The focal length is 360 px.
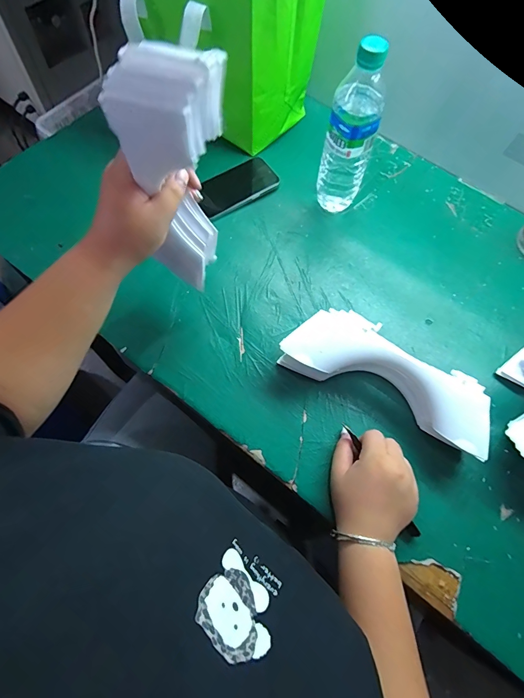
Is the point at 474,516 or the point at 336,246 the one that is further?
the point at 336,246

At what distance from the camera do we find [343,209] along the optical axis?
1.975ft

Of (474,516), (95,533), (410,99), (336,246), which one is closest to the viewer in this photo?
(95,533)

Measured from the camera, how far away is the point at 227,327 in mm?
508

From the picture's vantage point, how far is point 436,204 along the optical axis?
2.014 ft

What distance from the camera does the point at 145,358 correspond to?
0.481 metres

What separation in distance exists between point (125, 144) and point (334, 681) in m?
0.405

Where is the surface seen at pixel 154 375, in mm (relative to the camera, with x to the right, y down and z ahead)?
(-142, 35, 478)

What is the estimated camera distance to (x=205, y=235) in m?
0.403

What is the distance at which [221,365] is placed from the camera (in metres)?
0.485

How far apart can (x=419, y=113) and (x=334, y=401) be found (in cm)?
54.5

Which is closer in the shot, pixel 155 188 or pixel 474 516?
pixel 155 188

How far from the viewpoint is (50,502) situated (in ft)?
0.682

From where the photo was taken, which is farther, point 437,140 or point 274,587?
point 437,140

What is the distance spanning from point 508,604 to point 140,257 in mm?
544

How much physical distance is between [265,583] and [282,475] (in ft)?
0.614

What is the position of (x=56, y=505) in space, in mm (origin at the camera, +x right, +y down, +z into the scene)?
(-118, 90, 208)

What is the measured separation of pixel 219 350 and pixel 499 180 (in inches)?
22.06

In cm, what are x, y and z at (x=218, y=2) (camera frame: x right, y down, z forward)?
(-5.6, -44.6, 46.3)

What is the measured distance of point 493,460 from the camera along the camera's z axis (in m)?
0.460

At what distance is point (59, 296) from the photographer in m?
0.338

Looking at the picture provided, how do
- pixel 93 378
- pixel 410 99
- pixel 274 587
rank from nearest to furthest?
pixel 274 587 < pixel 410 99 < pixel 93 378

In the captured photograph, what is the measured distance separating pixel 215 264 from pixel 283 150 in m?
0.277
